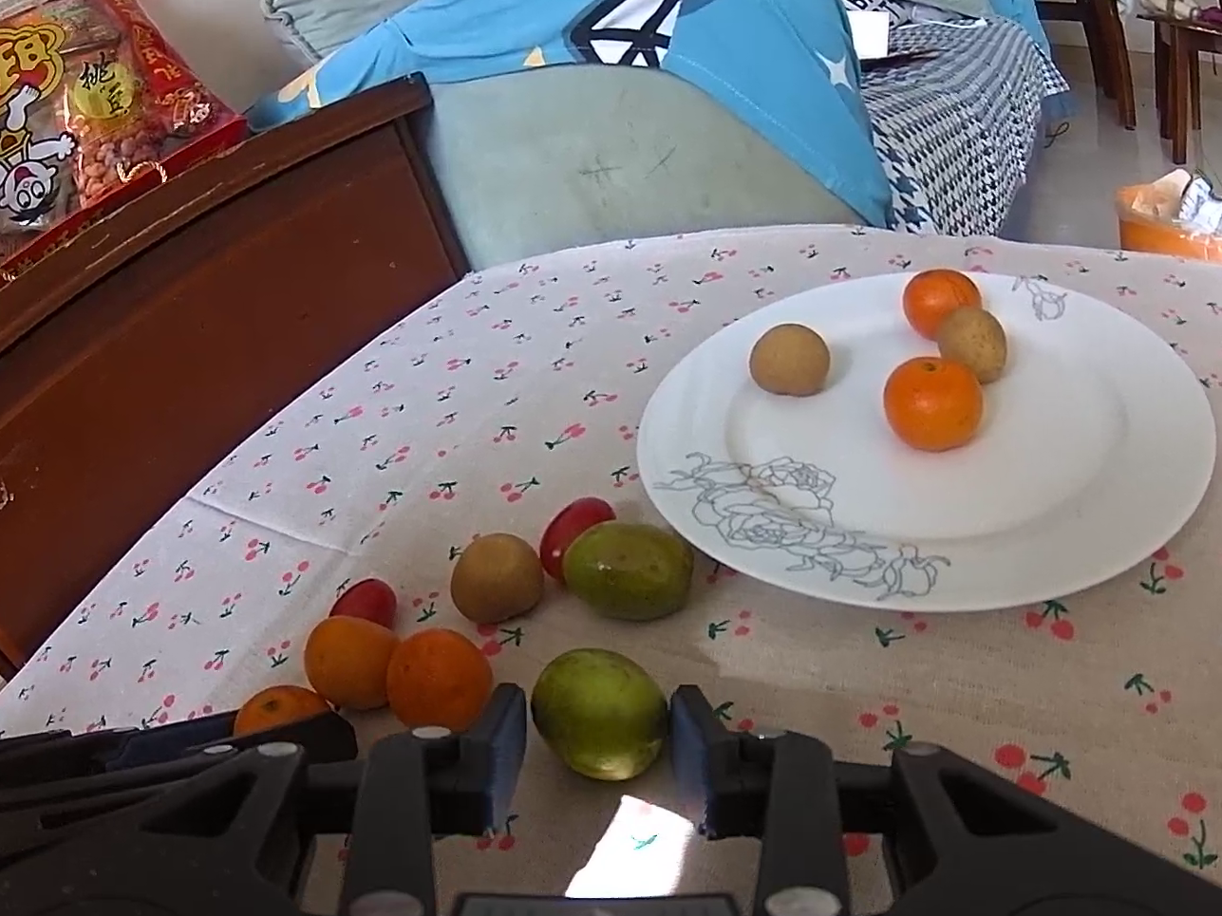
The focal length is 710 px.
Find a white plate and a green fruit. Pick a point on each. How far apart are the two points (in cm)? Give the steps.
White plate: pixel (1080, 486), depth ≈ 17.2 cm
Green fruit: pixel (600, 710), depth ≈ 13.7 cm
Difference across the image ≈ 15.0 cm
Depth difference = 17.2 - 13.7 = 3.5 cm
Straight-line distance = √(difference across the image² + depth difference²) = √(15.0² + 3.5²) = 15.4 cm
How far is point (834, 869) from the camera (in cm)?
6.2
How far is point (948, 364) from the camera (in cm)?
19.9
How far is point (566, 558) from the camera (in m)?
0.200
